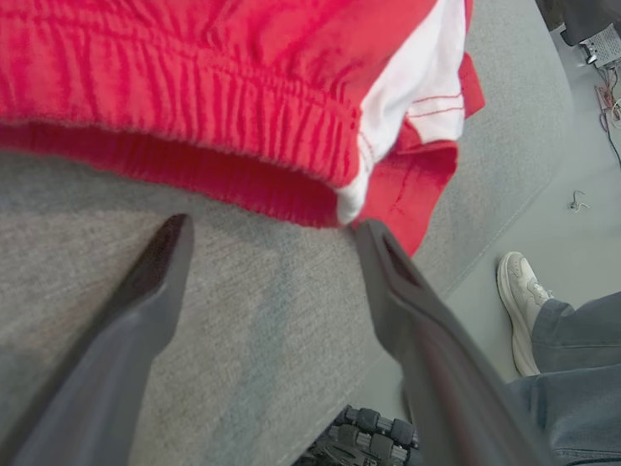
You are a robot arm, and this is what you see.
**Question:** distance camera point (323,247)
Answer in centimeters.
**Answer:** 14 cm.

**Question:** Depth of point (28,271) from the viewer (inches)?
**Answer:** 3 in.

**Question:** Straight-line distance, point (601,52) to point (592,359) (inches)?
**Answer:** 88 in.

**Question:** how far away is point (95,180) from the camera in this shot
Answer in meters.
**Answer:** 0.08 m.

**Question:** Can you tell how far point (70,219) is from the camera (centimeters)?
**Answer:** 8 cm.

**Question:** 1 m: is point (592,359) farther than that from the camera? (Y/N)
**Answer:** N.

